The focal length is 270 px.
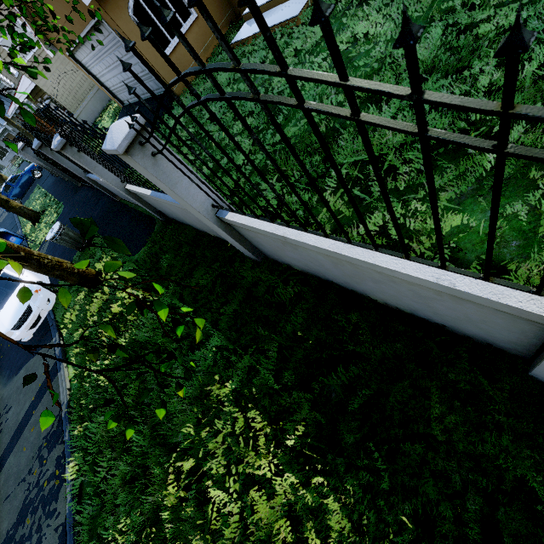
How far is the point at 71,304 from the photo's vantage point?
7.67 metres

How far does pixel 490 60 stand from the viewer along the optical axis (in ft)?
11.3

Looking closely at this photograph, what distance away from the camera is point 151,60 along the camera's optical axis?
8.86 metres

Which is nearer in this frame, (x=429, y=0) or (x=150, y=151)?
(x=150, y=151)

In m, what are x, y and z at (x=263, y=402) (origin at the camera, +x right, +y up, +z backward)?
(-0.10, -1.58, -3.31)

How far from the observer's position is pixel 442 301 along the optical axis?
2.11 meters

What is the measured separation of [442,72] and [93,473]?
8.18 metres

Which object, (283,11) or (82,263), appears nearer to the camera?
(82,263)

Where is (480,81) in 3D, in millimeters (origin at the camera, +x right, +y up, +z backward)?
(2589, 2367, -3381)

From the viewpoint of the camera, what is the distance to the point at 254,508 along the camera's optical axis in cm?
286

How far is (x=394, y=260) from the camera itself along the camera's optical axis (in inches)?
79.5

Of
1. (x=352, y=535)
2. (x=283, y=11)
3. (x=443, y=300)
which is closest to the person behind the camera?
(x=443, y=300)

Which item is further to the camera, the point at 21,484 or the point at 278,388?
the point at 21,484

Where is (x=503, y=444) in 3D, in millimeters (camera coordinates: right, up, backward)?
(1815, -1354, -2140)

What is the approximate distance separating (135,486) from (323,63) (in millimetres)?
8418

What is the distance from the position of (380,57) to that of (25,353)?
11810mm

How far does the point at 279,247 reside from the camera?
132 inches

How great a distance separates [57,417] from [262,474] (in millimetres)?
5477

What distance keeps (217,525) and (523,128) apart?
550 cm

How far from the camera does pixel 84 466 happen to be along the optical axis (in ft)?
15.7

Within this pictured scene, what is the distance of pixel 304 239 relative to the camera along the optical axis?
8.44 feet

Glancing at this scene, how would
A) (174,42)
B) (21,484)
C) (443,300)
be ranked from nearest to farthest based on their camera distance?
(443,300) < (21,484) < (174,42)

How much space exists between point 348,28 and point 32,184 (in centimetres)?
2719
